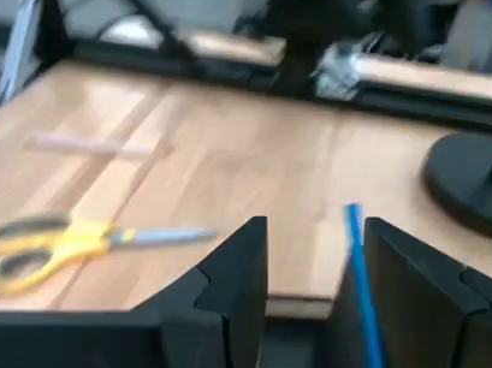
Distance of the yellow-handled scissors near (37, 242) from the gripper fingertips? ~31.4 cm
